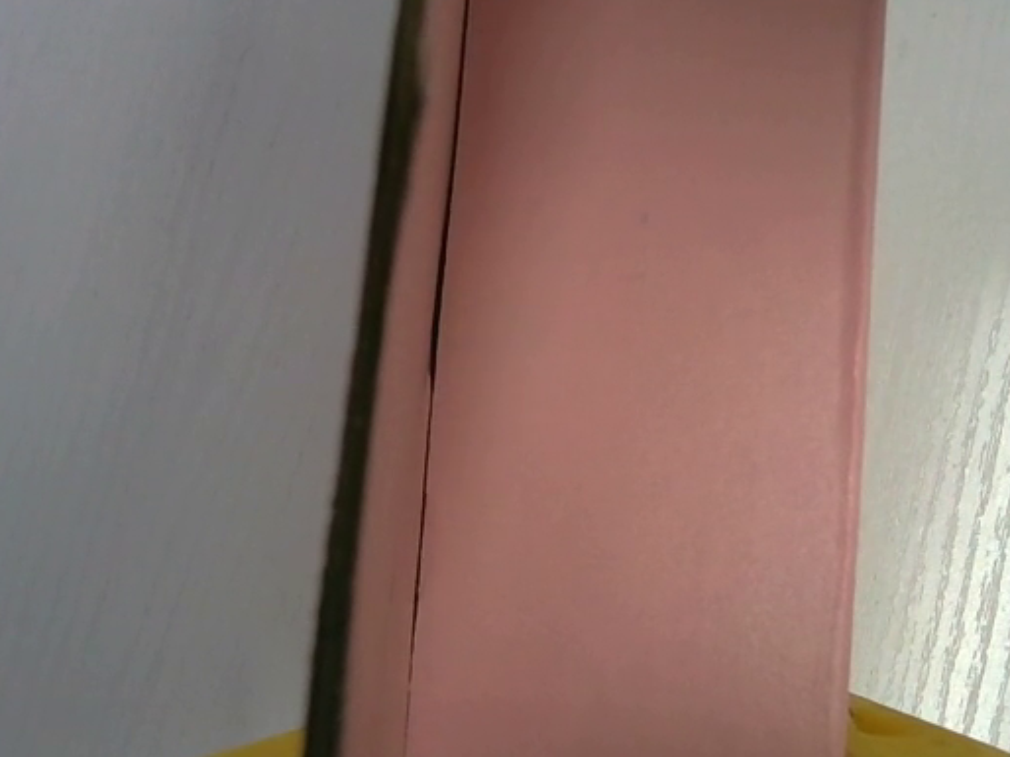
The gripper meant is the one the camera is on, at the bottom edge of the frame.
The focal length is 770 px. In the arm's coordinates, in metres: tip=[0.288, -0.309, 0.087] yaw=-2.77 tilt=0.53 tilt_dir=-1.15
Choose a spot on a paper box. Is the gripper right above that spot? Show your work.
Paper box: at (643, 466)
Where the gripper would land: (613, 732)
Gap right in the image ≈ 0.004 m
Gap up in the image ≈ 0.032 m
Image right, in the arm's axes = (cos(yaw), sin(yaw)) = (cos(-2.77), sin(-2.77)) = (-0.932, -0.363)
Image up, in the arm's axes = (-sin(yaw), cos(yaw)) = (0.363, -0.932)
Move = gap right * image right + gap up * image up = 0.004 * (-0.932, -0.363) + 0.032 * (0.363, -0.932) = (0.008, -0.031) m
Target = tip + move = (0.288, -0.309) + (0.008, -0.031) = (0.296, -0.340) m
Distance to move = sqrt(0.008^2 + (-0.031)^2) = 0.032 m
Lined up (within 0.02 m)? 0.032 >= 0.02, so no
